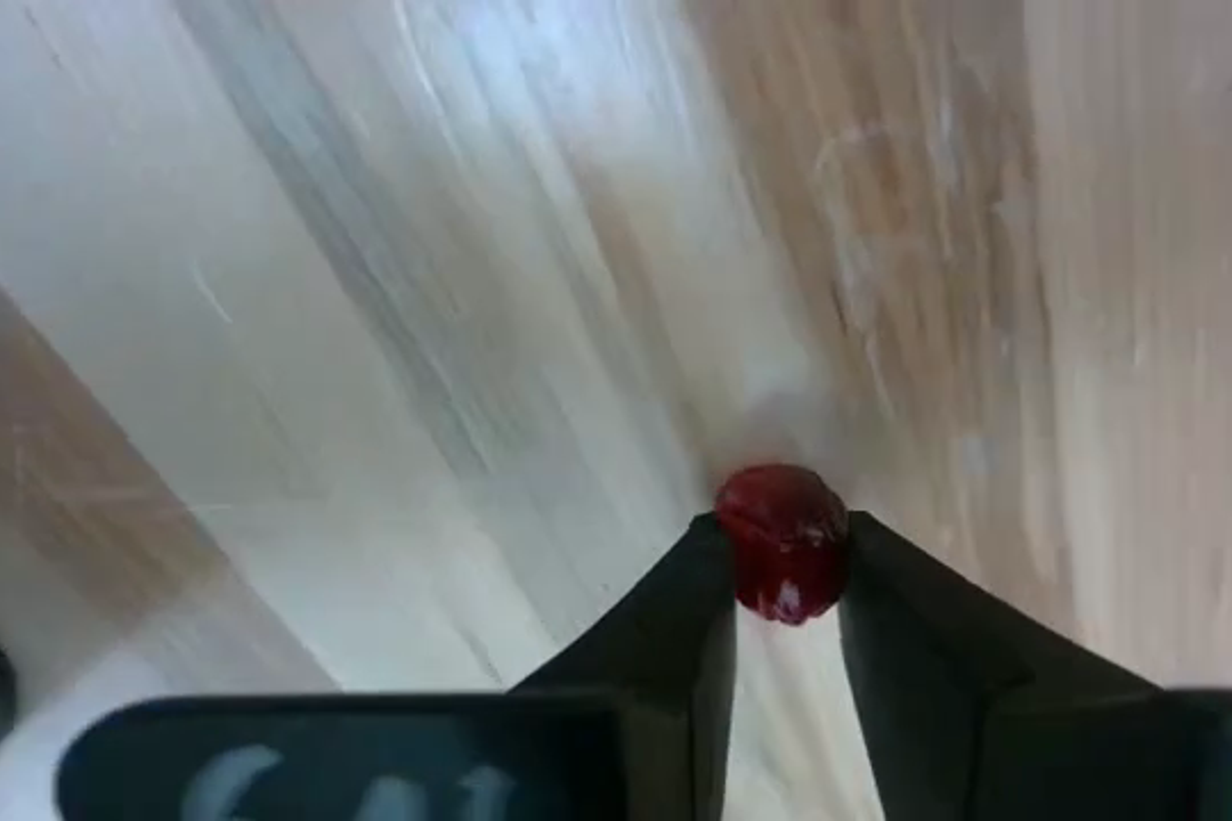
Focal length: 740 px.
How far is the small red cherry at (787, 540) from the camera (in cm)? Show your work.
Physical span: about 2.2 cm
Edges: (769, 467), (807, 617)
Apparent span = sqrt((807 - 769)^2 + (617 - 467)^2) = 155 px
Distance from the camera = focal length * physical span / apparent span = 740 * 2.2 / 155 = 10.5 cm
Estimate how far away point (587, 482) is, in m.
0.11
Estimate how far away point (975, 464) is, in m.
0.11
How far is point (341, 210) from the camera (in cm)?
9.3
